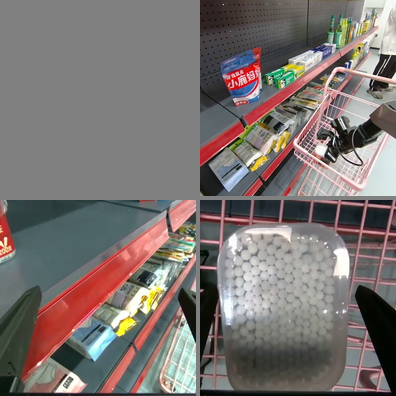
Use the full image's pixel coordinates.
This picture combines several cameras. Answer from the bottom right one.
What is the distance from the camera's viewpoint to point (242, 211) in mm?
617

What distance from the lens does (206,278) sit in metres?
0.645

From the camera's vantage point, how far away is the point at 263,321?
0.098 meters

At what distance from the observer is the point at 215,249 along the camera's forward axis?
0.671 m

